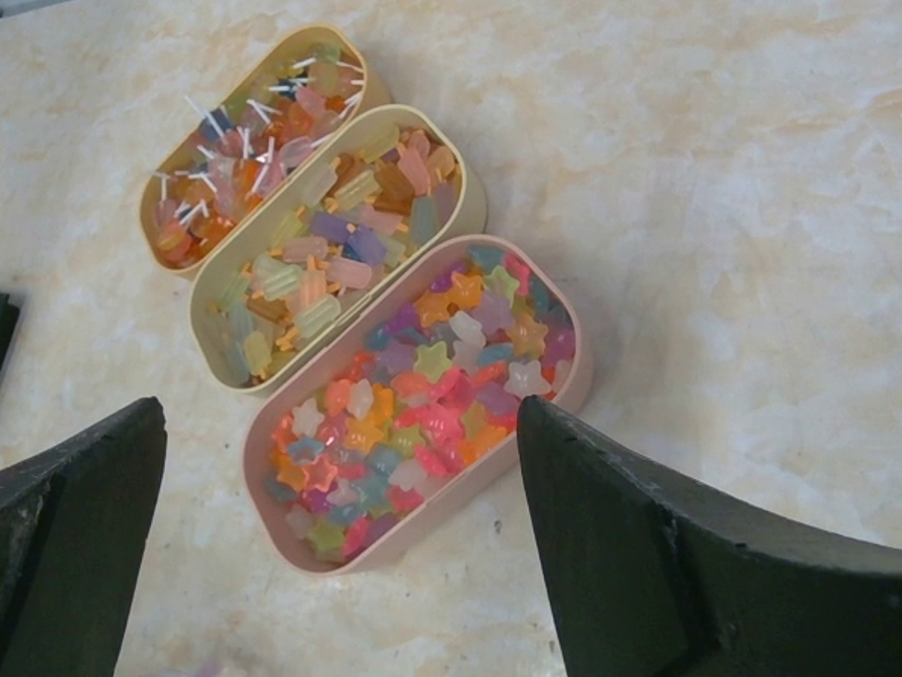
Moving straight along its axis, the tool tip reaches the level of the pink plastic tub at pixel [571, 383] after 8.0 cm.
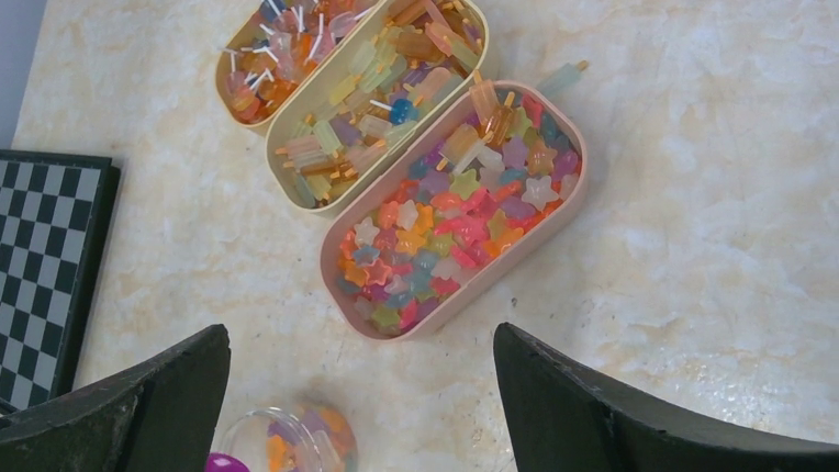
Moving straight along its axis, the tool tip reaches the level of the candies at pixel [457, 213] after 15.8 cm.
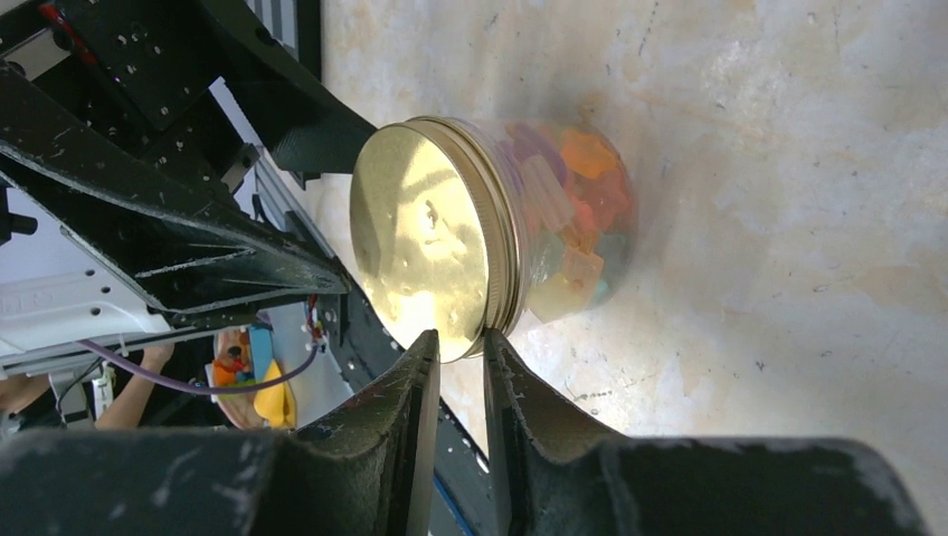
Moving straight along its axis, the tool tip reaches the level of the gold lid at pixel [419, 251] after 2.6 cm.
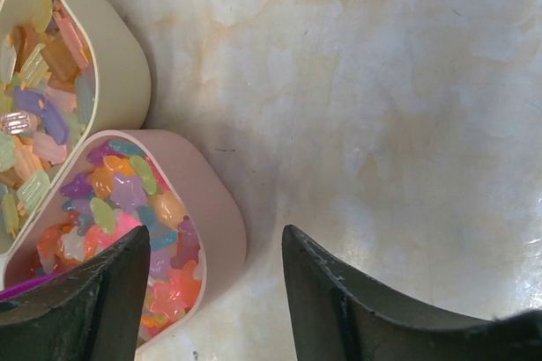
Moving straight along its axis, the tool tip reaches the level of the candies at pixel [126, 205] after 3.5 cm.
